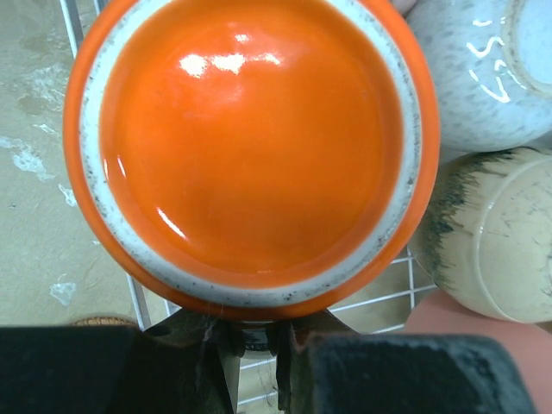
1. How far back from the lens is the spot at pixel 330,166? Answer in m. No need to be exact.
0.08 m
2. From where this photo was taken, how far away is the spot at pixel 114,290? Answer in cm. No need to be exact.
24 cm
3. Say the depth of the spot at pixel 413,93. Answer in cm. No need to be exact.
7 cm
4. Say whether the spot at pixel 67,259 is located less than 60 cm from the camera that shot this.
Yep
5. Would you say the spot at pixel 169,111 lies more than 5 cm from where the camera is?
Yep
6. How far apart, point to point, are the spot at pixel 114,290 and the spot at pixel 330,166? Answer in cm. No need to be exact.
22 cm
